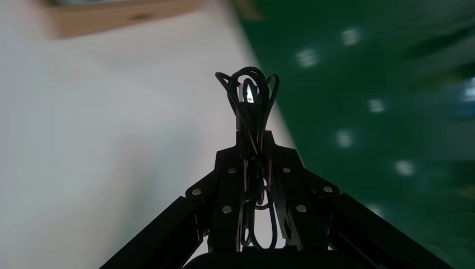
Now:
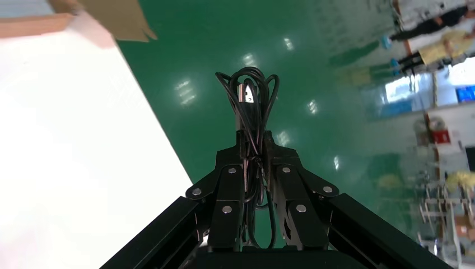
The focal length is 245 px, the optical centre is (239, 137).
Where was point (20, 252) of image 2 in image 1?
hidden
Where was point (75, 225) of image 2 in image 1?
hidden
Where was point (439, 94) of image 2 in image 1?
out of view
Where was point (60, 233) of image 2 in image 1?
hidden
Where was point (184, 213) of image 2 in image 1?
on the gripper
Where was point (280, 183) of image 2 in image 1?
on the gripper
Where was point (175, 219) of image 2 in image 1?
on the gripper
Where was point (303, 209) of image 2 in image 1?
on the gripper
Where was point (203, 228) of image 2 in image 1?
on the gripper
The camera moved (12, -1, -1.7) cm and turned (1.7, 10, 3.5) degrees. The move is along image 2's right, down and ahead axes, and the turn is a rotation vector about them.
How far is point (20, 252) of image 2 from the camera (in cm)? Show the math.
Same point in image 1: hidden, so can't triangulate
Estimated depth ≈ 28.3 cm
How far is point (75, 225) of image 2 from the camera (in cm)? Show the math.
Same point in image 1: hidden, so can't triangulate
Estimated depth ≈ 32.5 cm
